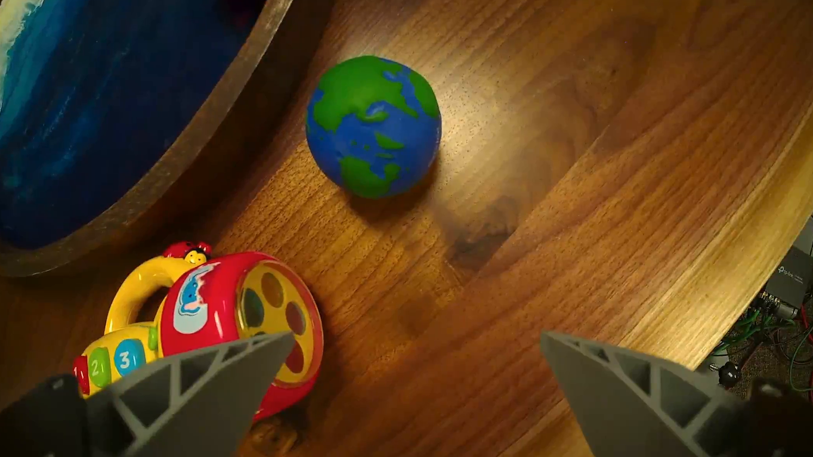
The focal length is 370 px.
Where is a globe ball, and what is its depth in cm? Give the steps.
Position in the image: (374, 127)
Edge pixels: (345, 190), (400, 63)
Size in pixels = sqrt((400 - 345)^2 + (190 - 63)^2) = 138 px
Real size ≈ 5.9 cm
Depth = focal length * real size / size in pixels = 370 * 5.9 / 138 = 15.8 cm
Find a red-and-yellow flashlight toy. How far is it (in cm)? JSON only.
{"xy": [220, 323], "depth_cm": 13.9}
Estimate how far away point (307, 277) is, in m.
0.21
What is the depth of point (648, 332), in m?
0.20
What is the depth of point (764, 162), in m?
0.19
